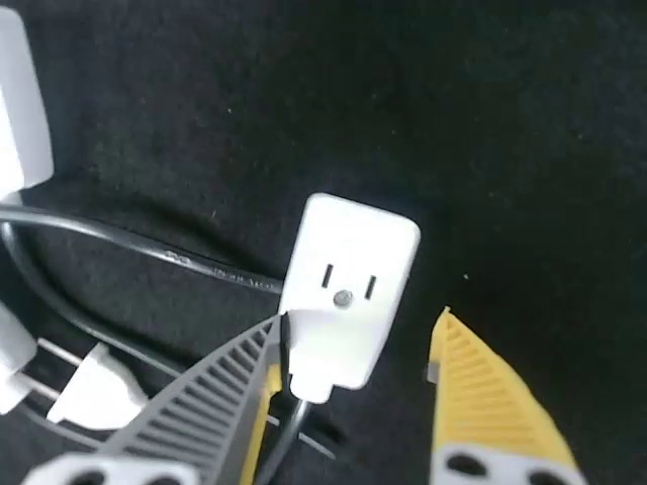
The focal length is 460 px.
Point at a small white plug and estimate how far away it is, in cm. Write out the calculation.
Position in the image: (102, 398)
Edges: (89, 428), (95, 346)
Size in pixels = sqrt((95 - 89)**2 + (428 - 346)**2) = 82 px
Real size ~ 2.9 cm
Distance from the camera = focal length * real size / size in pixels = 460 * 2.9 / 82 = 16.3 cm
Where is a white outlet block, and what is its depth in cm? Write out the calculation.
Position in the image: (354, 255)
Edges: (284, 288), (393, 319)
Size in pixels = sqrt((393 - 284)**2 + (319 - 288)**2) = 113 px
Real size ~ 3.1 cm
Distance from the camera = focal length * real size / size in pixels = 460 * 3.1 / 113 = 12.6 cm
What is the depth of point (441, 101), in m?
0.132
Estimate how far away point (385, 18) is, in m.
0.128
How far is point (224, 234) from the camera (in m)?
0.146
